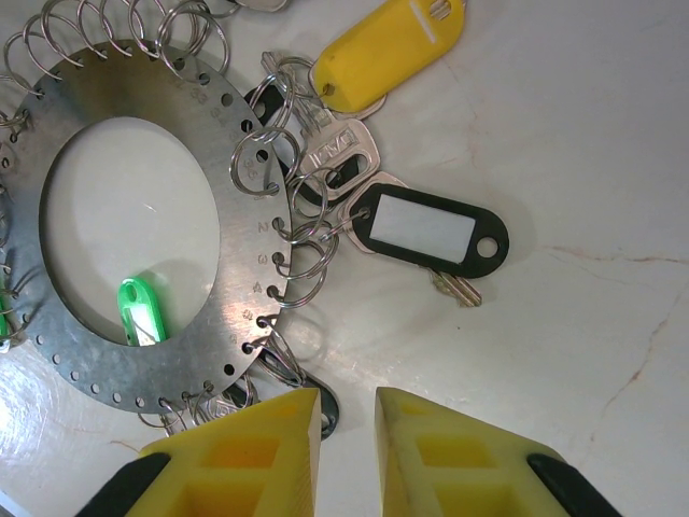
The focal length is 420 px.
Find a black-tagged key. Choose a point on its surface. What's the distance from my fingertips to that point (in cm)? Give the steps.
Where the fingertips would meet: pixel (348, 409), depth: about 9.4 cm
Black-tagged key: pixel (415, 226), depth: about 13.2 cm
Ahead = object depth - fingertip depth = 13.2 - 9.4 = 3.8 cm
Right of the fingertips: about 2.1 cm
Down from the fingertips: about -4.4 cm
Straight-line distance = sqrt(ahead^2 + right^2 + down^2) = sqrt(3.8^2 + 2.1^2 + (-4.4)^2) = 6.2 cm
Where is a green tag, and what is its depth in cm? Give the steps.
Position in the image: (140, 311)
Edges: (131, 277), (148, 344)
Apparent size = sqrt((148 - 131)^2 + (344 - 277)^2) = 69 px
Real size: about 2.7 cm
Depth = focal length * real size / apparent size = 420 * 2.7 / 69 = 16.4 cm
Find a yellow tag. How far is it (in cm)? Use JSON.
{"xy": [405, 35], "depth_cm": 12.3}
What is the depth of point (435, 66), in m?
0.126
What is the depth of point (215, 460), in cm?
6.8
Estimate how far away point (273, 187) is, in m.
0.142
